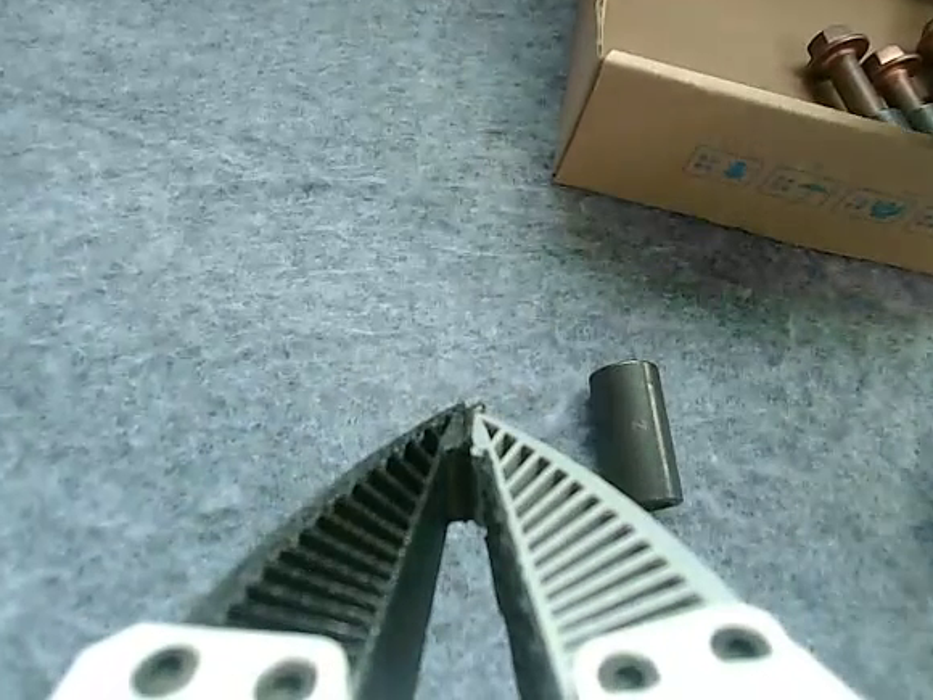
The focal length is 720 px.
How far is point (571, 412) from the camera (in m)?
0.19
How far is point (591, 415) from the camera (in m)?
0.19
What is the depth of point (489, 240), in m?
0.21
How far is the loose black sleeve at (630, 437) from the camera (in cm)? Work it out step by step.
True span ≈ 1.9 cm
Edges: (593, 445), (669, 429)
Span in the image = √((669 - 593)² + (445 - 429)²) = 78 px
Depth = focal length × true span / span in the image = 720 × 1.9 / 78 = 17.5 cm
